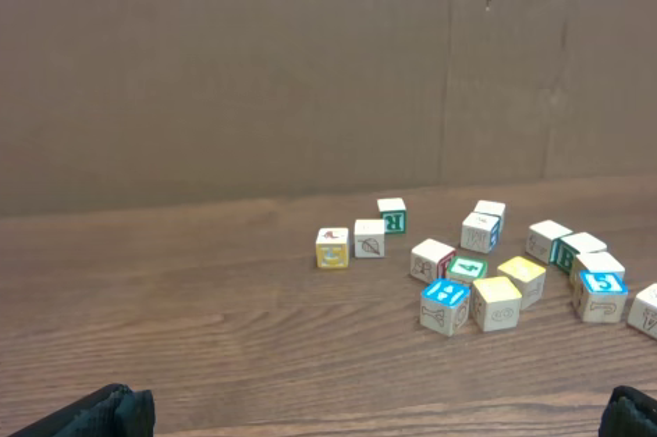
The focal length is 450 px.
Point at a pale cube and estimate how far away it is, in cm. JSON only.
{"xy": [526, 273], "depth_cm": 38.3}
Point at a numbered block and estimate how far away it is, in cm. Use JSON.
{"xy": [494, 292], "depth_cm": 35.9}
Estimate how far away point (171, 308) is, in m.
0.41
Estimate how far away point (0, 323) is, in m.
0.40
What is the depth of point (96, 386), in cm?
33.0
